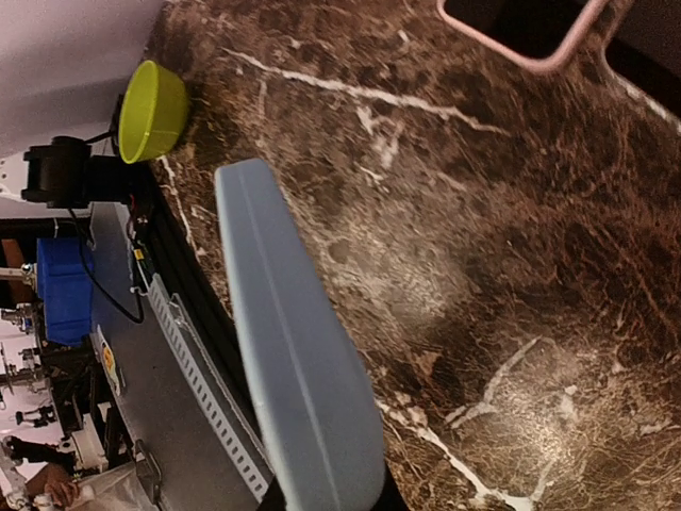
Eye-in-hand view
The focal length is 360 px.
Where along the depth axis is the surface at x=339, y=38, counting from the camera?
It's about 21.5 centimeters away.

Where along the depth axis is the surface at x=40, y=208, counting from the camera?
It's about 56.4 centimeters away.

Where along the depth axis is the surface at x=67, y=278, counting from the camera?
It's about 59.4 centimeters away.

